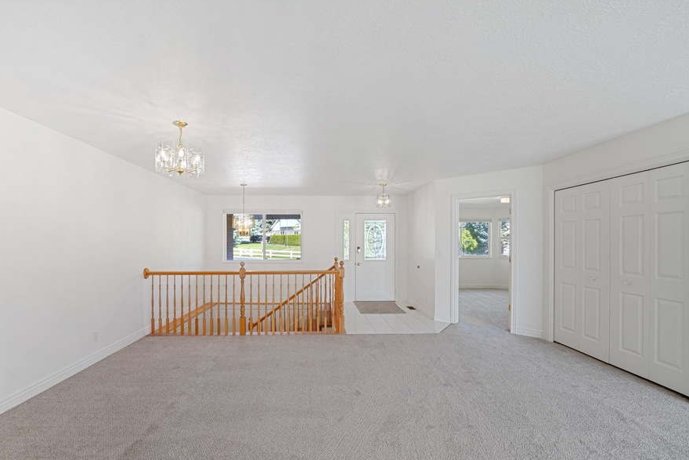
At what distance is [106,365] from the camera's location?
10.7ft

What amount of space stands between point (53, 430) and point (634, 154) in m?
5.60

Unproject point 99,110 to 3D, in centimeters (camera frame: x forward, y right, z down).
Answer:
(244, -198, -96)

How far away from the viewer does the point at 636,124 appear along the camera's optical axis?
3102 millimetres

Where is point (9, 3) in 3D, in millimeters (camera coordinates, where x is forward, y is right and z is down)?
(1327, -1484, -998)

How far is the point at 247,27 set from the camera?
1.56 metres

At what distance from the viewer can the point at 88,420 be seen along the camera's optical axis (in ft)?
7.37

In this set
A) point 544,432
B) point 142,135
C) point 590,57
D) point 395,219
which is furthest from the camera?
point 395,219

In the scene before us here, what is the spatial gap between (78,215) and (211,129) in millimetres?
1768

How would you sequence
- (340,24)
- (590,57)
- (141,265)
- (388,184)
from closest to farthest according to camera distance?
(340,24)
(590,57)
(141,265)
(388,184)

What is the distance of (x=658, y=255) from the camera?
3.13 metres

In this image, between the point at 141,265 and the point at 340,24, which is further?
the point at 141,265

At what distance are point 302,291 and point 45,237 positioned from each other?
324 cm

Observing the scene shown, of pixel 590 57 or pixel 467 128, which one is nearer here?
pixel 590 57

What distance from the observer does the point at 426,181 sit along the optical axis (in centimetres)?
565

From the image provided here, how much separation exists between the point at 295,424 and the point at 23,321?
252cm

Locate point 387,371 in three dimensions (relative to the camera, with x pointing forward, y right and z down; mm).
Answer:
(3346, 443, 1519)

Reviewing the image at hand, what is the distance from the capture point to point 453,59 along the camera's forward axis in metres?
1.89

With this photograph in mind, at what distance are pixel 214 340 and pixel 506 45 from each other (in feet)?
14.6

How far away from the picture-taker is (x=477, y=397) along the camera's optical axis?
9.19 feet

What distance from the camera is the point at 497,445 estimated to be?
2135mm

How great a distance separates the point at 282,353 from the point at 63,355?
222cm

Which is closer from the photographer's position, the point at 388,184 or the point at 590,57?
the point at 590,57
